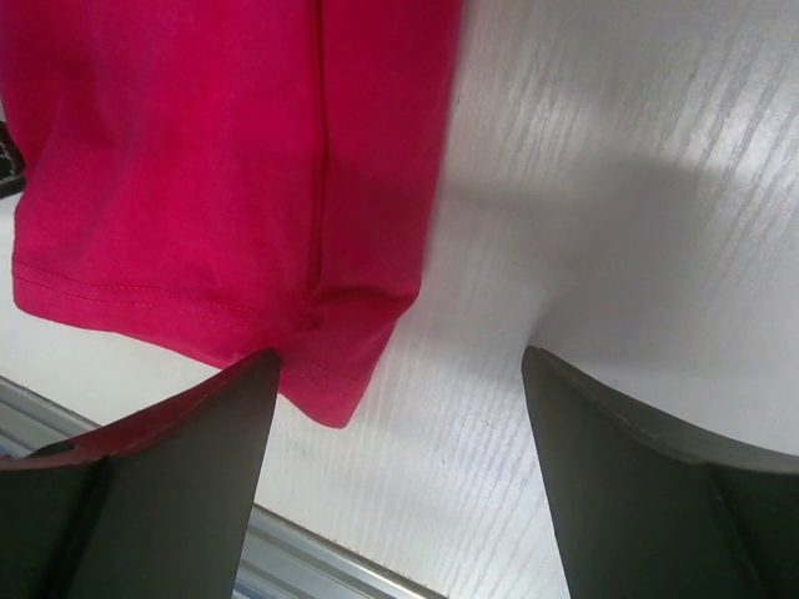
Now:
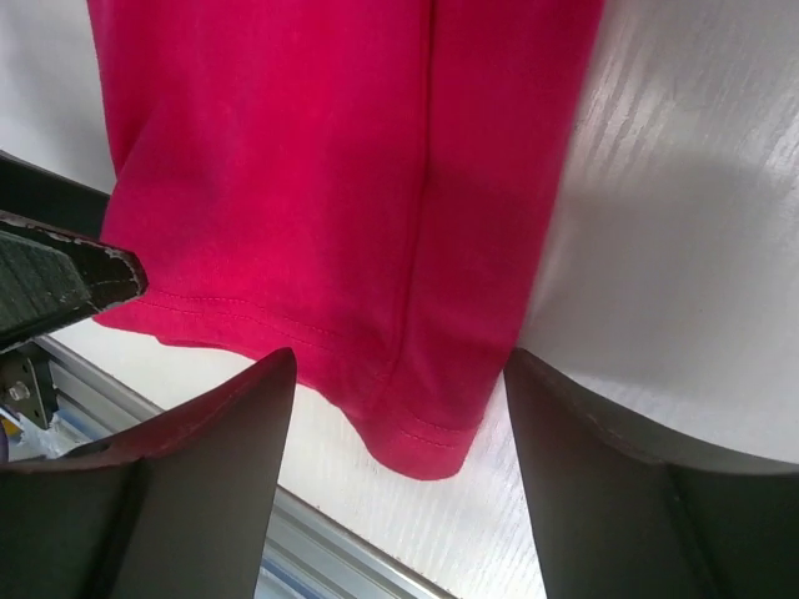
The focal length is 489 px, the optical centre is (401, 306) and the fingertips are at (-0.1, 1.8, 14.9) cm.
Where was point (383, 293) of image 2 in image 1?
[296, 268]
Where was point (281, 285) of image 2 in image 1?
[194, 268]
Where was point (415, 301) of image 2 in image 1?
[326, 277]
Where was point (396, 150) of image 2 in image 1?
[298, 135]
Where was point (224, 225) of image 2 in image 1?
[131, 210]
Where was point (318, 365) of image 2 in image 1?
[238, 341]
